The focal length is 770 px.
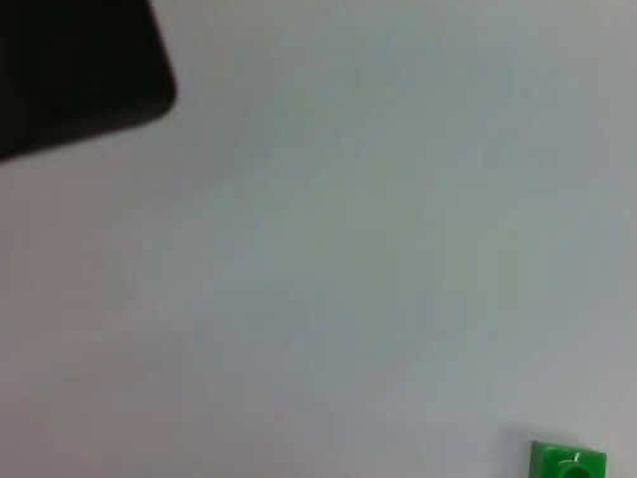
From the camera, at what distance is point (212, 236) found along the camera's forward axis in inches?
7.83

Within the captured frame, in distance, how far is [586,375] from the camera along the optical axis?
190 mm

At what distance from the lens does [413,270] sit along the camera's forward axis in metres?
0.196

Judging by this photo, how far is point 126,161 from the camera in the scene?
0.667 ft

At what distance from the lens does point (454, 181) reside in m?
0.200

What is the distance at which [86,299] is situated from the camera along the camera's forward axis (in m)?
0.197

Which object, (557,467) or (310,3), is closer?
(557,467)

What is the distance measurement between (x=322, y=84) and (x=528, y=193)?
0.061m

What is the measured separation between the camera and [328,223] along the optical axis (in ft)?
0.652

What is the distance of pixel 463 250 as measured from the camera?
197mm

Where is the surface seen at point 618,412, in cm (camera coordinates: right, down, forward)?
(7.3, 4.2, 18.8)

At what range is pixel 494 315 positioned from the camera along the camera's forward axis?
7.62 inches

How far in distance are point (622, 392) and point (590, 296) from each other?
0.080 feet

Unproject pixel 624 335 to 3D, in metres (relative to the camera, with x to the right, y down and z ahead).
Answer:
(0.076, 0.024, 0.192)

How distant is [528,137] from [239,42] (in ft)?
0.266

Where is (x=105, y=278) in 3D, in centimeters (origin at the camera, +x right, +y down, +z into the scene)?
(-5.4, 1.0, 19.8)

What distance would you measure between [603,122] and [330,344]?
9.2 cm
